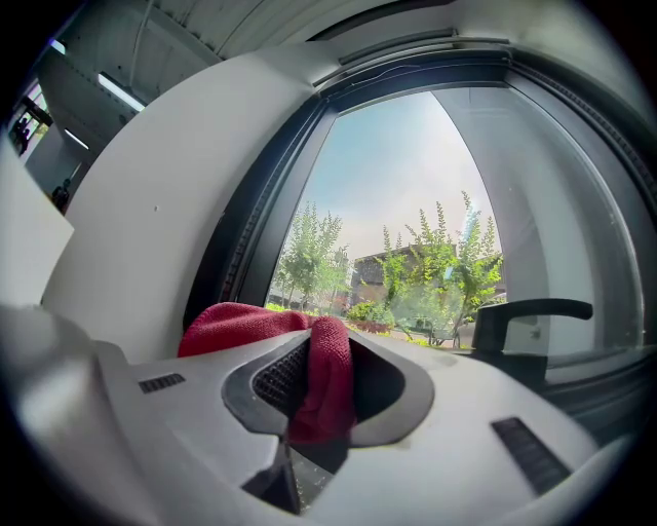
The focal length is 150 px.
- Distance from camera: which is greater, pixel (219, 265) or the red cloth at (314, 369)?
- Pixel (219, 265) is further.
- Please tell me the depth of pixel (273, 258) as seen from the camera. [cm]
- It's roughly 29.6 cm from the lens.
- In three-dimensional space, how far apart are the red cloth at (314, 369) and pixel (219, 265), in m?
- Close to 0.246 m.
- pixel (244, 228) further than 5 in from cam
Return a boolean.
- true
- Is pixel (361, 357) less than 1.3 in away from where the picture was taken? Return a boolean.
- false
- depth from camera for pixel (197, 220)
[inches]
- Maybe 8.1 in.
